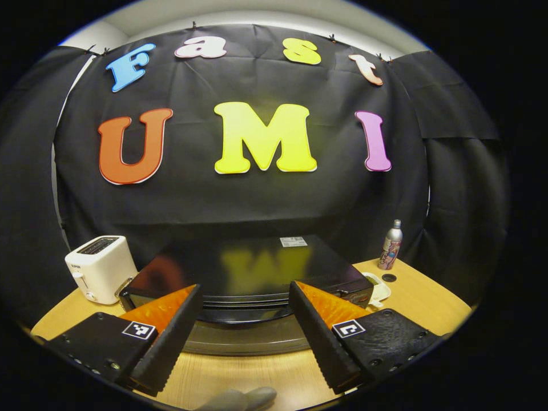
From the lens, point (x=217, y=217) is about 51.0 cm away.
From the lens, point (x=347, y=294) is about 16.6 cm away.
From the lens, point (x=379, y=164) is about 62.2 cm away.
From the lens, point (x=213, y=273) is about 20.7 cm away.
From the lens, point (x=212, y=212) is about 50.6 cm away.
From the lens, point (x=265, y=230) is about 54.6 cm away.
